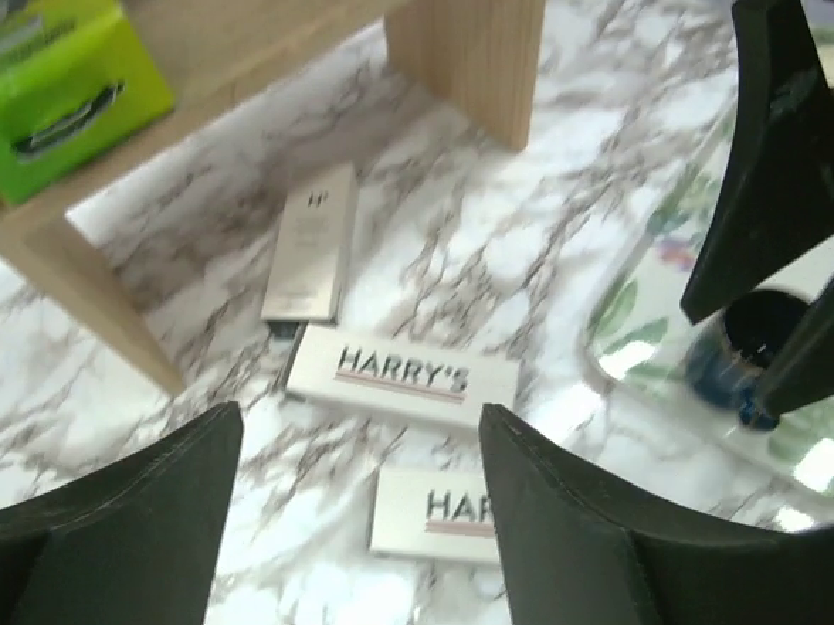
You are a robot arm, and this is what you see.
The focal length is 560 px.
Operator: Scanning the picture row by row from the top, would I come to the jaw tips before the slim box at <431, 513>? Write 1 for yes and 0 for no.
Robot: 1
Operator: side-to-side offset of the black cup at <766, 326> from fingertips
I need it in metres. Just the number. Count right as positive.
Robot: +0.258
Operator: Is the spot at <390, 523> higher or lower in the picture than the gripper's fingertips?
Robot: lower
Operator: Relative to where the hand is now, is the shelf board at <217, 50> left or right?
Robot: left
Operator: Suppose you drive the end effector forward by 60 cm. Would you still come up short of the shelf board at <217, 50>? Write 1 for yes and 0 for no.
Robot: 0
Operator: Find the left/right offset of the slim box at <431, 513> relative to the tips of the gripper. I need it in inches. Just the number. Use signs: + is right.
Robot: +1.5
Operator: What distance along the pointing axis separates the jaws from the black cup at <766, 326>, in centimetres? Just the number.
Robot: 16.0
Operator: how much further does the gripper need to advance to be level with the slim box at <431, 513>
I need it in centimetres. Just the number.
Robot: 6.6
